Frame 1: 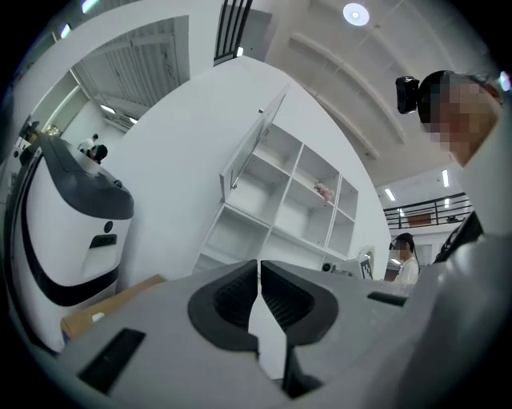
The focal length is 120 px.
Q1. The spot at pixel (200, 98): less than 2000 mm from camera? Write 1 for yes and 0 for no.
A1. 1

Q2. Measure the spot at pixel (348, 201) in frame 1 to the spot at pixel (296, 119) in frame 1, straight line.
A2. 1058 mm

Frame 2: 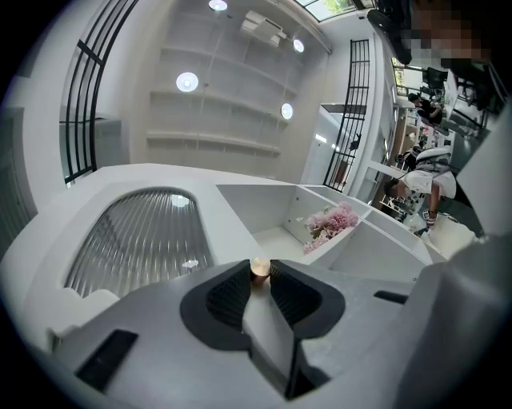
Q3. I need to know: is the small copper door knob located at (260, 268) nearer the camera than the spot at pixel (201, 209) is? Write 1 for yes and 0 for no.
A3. 1

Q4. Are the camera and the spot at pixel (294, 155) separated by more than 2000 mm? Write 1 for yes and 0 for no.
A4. 1

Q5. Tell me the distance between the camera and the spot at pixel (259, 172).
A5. 5225 mm

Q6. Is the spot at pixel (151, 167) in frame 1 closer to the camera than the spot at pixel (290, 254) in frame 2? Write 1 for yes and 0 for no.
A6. 0

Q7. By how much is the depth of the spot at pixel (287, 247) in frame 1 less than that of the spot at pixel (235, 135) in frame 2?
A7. 3119 mm

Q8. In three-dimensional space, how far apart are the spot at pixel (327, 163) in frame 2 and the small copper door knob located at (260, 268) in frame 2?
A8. 6319 mm

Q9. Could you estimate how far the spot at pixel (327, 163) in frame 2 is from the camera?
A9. 5160 mm

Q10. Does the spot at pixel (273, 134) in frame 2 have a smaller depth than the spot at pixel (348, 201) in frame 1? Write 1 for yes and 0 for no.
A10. 0

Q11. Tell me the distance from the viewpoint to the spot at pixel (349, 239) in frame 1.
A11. 796 mm

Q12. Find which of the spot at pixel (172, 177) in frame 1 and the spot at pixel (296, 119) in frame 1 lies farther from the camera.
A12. The spot at pixel (296, 119) in frame 1

